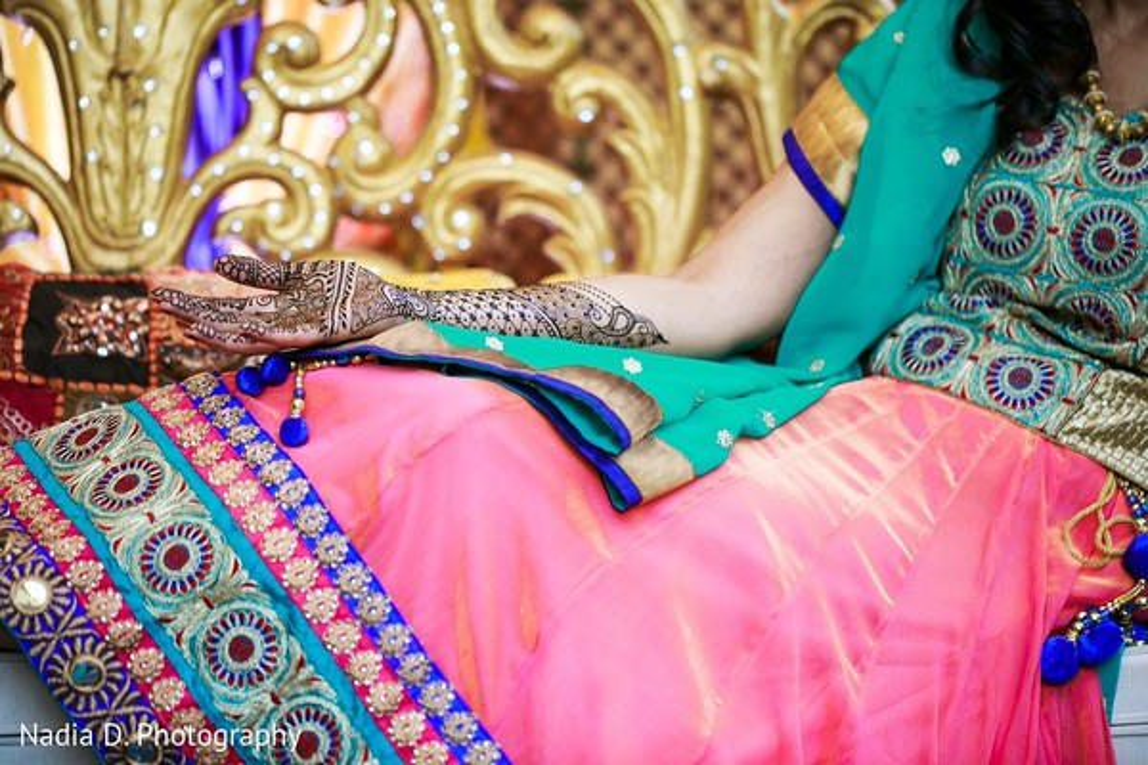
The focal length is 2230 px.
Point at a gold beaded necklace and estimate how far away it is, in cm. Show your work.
Position in the image: (1108, 117)
Endpoints: (1085, 73), (1135, 136)
Span in the image = √((1135 - 1085)² + (136 - 73)²) = 80 px
Actual span ≈ 6.5 cm
Distance from the camera = focal length × actual span / span in the image = 2230 × 6.5 / 80 = 181.2 cm
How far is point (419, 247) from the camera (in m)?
2.128
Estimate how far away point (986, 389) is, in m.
1.789
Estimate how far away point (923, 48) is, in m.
1.928
